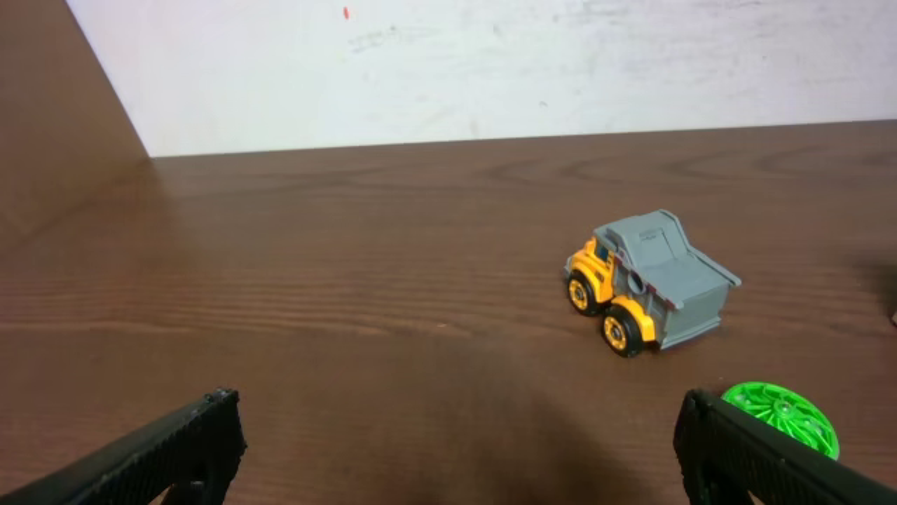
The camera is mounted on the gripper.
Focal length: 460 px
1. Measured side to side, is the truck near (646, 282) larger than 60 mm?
Yes.
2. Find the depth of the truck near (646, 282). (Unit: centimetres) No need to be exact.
27 cm.
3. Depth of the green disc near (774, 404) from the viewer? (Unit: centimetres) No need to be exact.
23 cm.
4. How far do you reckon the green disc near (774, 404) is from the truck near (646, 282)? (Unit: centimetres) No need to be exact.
9 cm.
